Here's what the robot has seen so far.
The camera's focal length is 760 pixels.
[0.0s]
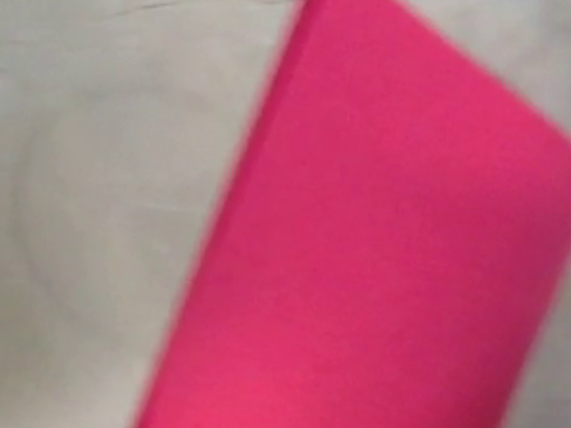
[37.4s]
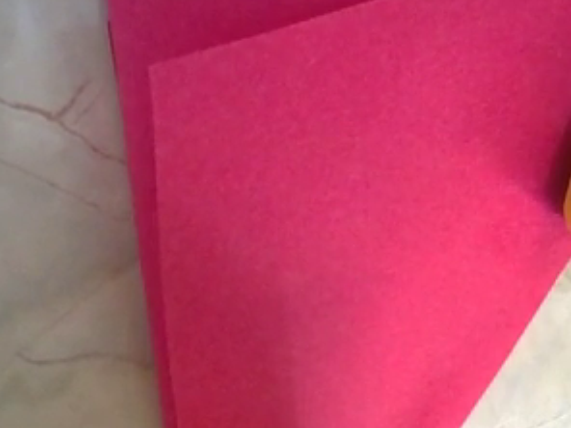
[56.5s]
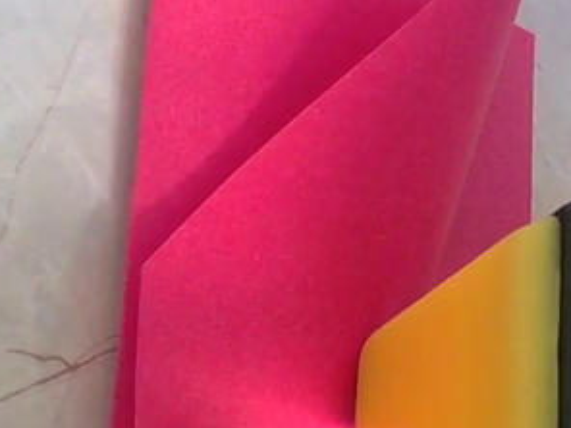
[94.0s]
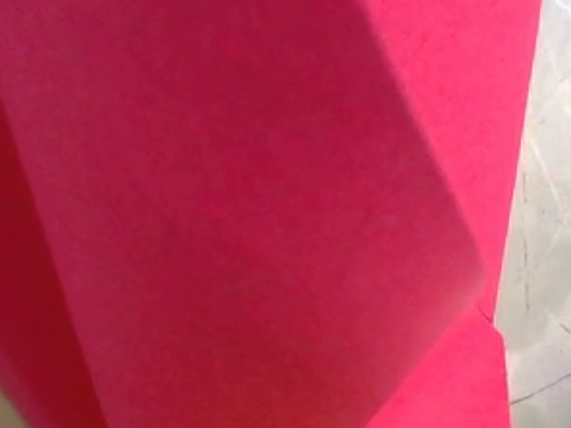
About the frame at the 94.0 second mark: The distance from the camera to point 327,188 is 75 millimeters.
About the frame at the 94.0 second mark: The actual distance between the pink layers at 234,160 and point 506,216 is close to 45 millimeters.
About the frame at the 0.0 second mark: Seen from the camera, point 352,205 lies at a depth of 141 millimeters.
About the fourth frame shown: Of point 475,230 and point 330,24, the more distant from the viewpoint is point 475,230.
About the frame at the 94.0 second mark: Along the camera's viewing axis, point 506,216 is 98 millimeters out.
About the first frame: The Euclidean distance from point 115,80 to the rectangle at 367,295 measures 64 millimeters.
